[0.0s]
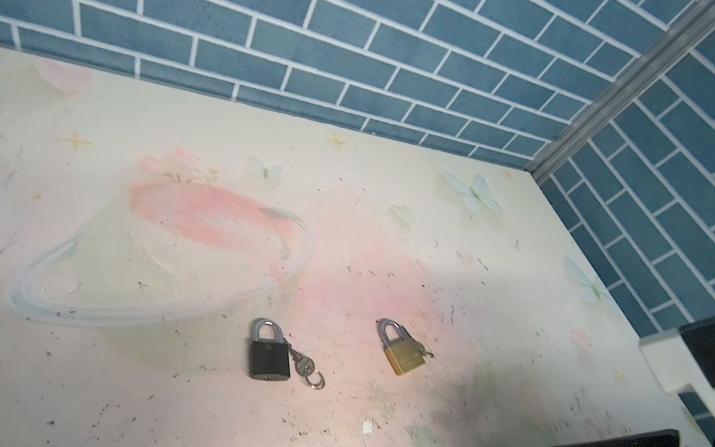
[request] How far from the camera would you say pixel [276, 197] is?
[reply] Roughly 42.9 cm.
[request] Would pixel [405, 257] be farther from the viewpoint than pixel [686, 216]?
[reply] no
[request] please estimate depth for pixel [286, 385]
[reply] 29.4 cm.
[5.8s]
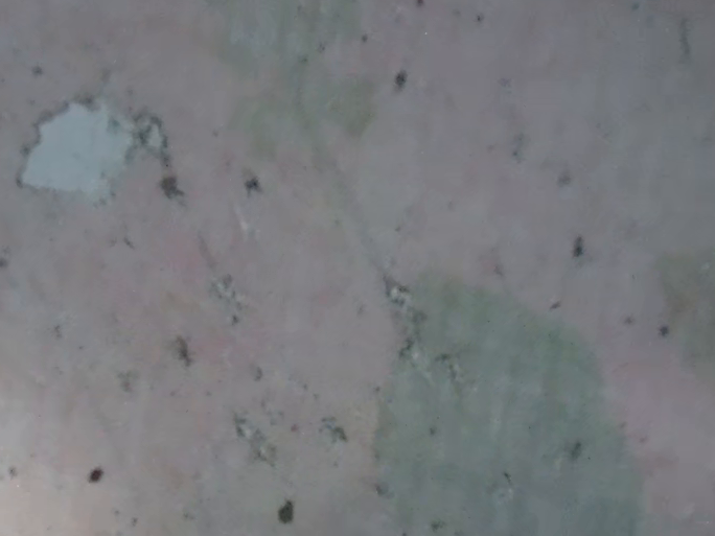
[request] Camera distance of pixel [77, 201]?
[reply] Pixel [77, 201] sits about 9.0 cm away.
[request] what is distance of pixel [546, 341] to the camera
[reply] Approximately 9.0 cm.
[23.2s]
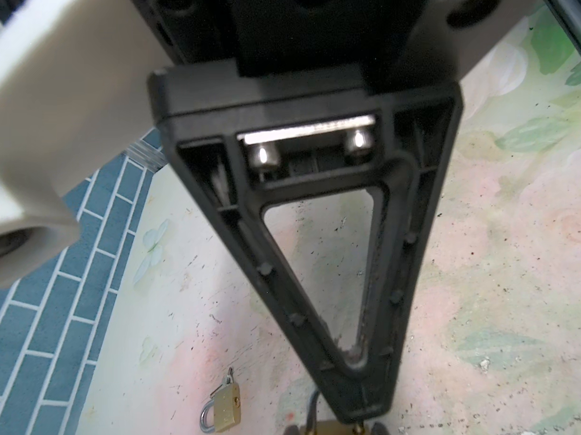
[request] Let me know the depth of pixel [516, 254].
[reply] Approximately 19.9 cm.
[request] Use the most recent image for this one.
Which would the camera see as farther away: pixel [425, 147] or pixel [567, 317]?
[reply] Pixel [567, 317].
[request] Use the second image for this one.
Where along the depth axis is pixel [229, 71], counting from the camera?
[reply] That's 9.2 cm.
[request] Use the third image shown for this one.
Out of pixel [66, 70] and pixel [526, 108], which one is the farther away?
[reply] That would be pixel [526, 108].
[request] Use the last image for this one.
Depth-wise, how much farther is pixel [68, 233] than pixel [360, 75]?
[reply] My estimate is 2.8 cm.
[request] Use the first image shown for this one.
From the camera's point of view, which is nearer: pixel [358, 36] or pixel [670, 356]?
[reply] Pixel [670, 356] sits closer.
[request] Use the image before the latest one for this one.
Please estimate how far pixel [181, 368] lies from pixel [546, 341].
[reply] About 4.6 cm, straight-line.
